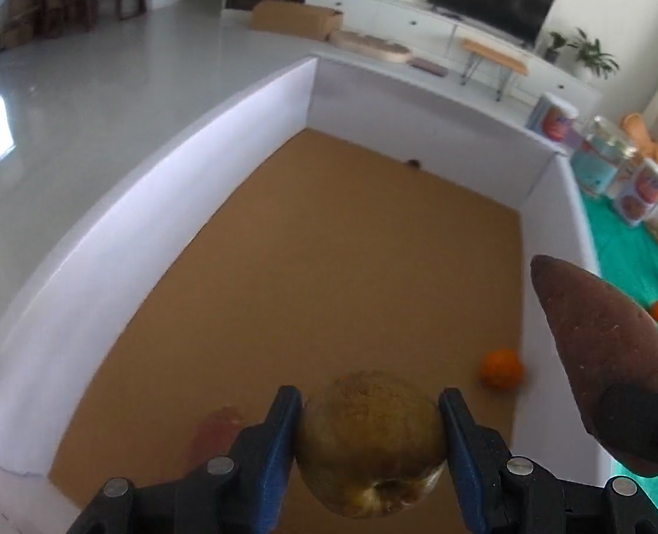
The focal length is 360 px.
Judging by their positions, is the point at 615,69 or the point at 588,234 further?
the point at 615,69

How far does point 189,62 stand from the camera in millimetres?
1945

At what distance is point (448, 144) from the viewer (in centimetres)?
37.2

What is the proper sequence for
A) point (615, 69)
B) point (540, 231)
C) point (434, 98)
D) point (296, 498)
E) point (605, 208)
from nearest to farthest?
point (296, 498)
point (540, 231)
point (434, 98)
point (605, 208)
point (615, 69)

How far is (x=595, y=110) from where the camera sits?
6.951 feet

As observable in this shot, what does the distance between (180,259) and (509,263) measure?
304mm

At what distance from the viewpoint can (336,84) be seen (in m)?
0.37

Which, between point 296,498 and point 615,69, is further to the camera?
point 615,69

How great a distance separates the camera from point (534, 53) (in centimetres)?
210.3

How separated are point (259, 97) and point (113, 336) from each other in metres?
0.23

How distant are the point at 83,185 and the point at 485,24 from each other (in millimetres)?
2753

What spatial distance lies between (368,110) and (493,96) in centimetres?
238.0

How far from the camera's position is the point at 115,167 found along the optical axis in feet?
4.09

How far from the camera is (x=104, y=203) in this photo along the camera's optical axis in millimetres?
179

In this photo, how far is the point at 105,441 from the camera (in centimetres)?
17.8

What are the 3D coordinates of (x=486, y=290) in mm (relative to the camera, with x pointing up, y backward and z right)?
(-20, -303, 140)

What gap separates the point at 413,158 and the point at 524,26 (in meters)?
2.69

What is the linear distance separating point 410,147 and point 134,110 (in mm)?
1700

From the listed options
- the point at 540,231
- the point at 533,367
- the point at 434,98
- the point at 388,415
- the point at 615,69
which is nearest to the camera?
the point at 388,415

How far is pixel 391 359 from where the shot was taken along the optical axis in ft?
0.81

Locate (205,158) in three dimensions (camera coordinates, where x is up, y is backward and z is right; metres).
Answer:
(0.084, -0.261, -0.095)

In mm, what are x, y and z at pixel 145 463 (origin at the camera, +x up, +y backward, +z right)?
(-113, -176, -114)
